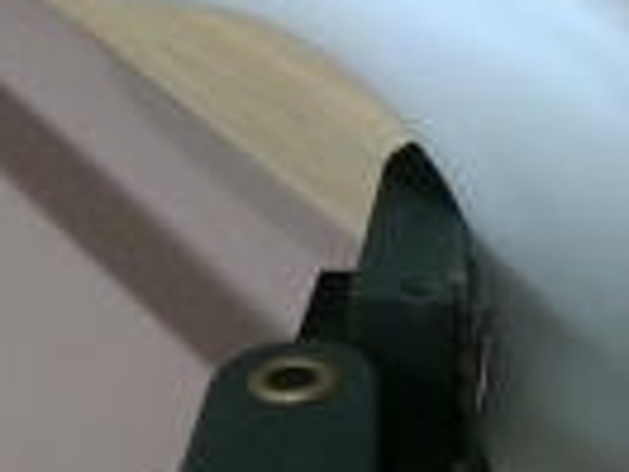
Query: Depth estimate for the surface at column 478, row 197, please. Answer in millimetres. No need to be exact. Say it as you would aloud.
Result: eighty-five millimetres
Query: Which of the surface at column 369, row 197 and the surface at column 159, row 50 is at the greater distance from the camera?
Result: the surface at column 159, row 50
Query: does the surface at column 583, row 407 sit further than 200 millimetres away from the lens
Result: nope
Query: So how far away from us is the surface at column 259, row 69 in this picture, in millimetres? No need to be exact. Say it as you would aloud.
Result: four hundred forty-three millimetres
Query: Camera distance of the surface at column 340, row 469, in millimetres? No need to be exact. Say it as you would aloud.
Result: sixty-four millimetres
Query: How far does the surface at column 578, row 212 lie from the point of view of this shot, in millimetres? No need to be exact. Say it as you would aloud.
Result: eighty millimetres
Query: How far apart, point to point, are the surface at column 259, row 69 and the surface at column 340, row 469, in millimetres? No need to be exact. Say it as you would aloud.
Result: three hundred ninety millimetres
